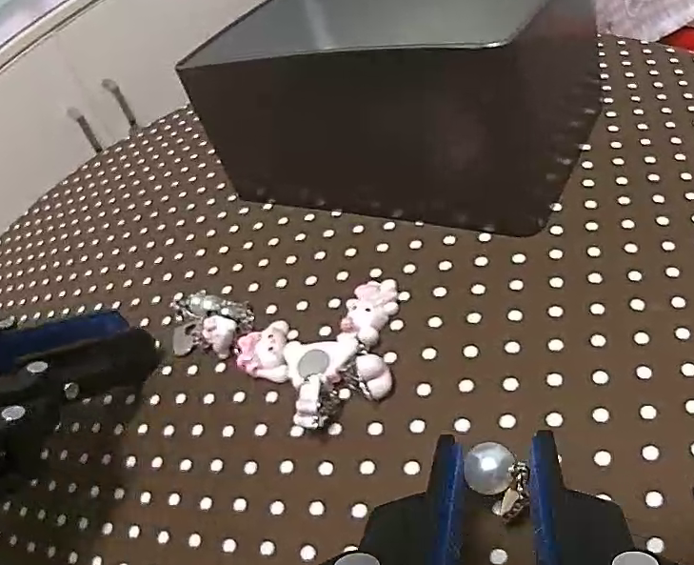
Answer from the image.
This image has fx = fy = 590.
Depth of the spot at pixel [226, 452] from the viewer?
16.7 centimetres
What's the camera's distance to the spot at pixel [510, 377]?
15.2 centimetres
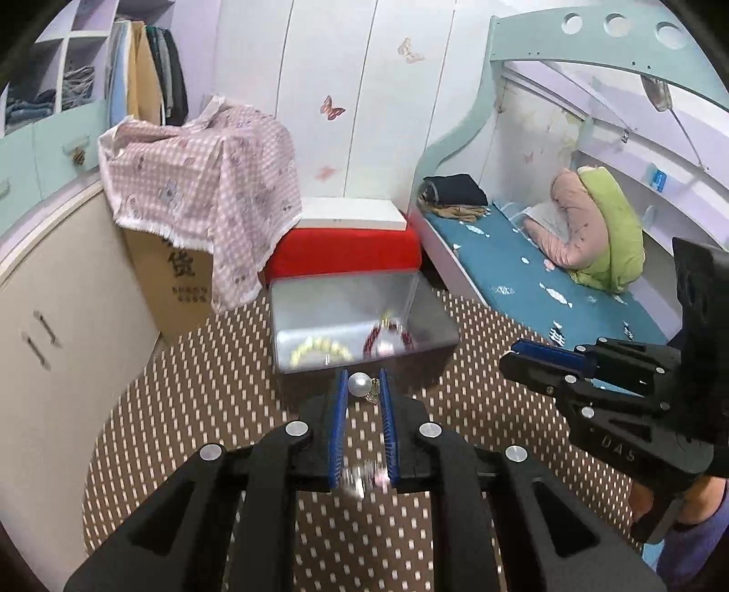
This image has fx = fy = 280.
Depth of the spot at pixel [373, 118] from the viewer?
121.3 centimetres
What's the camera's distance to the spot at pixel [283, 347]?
26.4 centimetres
